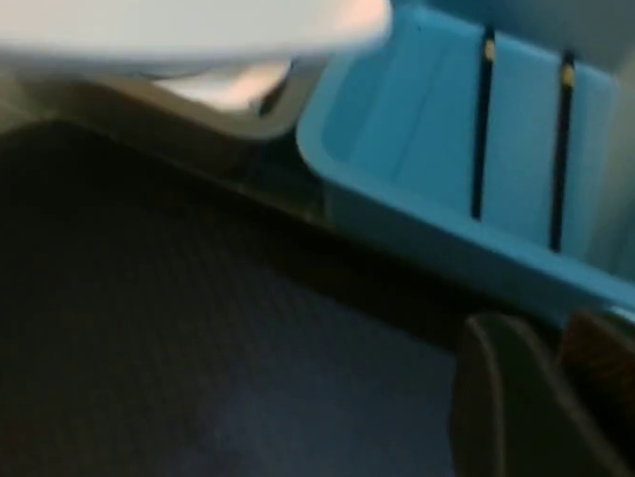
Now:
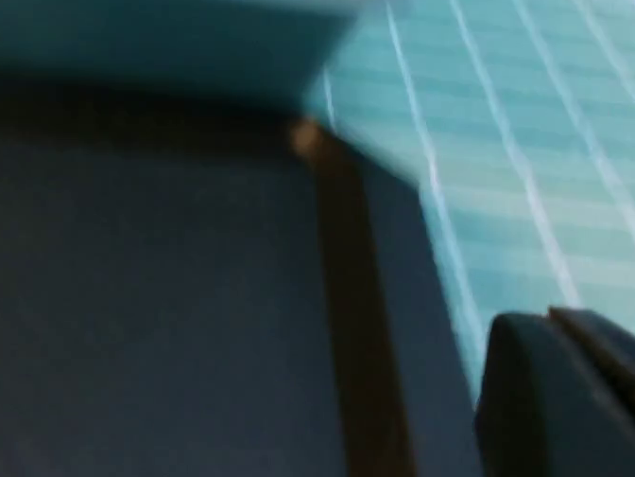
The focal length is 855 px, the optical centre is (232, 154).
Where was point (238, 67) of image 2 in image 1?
[520, 287]
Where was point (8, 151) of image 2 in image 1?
[327, 314]
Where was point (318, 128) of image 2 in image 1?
hidden
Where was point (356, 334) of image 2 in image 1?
out of view
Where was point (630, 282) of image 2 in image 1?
out of view
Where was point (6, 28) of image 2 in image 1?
[347, 211]
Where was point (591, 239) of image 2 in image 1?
out of view
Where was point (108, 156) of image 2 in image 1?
[398, 335]
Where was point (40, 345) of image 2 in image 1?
out of view
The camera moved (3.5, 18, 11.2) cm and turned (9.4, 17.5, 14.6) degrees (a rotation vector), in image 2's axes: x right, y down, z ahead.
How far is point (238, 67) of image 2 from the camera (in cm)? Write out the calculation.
Same point in image 1: (520, 287)
Lens distortion: small
Without the rotation = (520, 287) rotated by (-9.4, -17.5, -14.6) degrees = (296, 379)
Shift in y = 379 - 67 = 312 px
Pixels from centre = 379 - 154 = 225 px
Depth = (focal length · move down - pixels from centre · move ahead) / shift = (855 · 18 - 225 · 11.2) / 312 = (15390 - 2520) / 312 = 12870 / 312 = 41.2 cm
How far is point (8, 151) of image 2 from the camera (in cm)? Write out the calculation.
Same point in image 1: (327, 314)
Lens distortion: small
Without the rotation = (327, 314) rotated by (-9.4, -17.5, -14.6) degrees = (122, 469)
Shift in y = 469 - 151 = 318 px
Pixels from centre = 469 - 154 = 315 px
Depth = (focal length · move down - pixels from centre · move ahead) / shift = (855 · 18 - 315 · 11.2) / 318 = (15390 - 3528) / 318 = 11862 / 318 = 37.3 cm
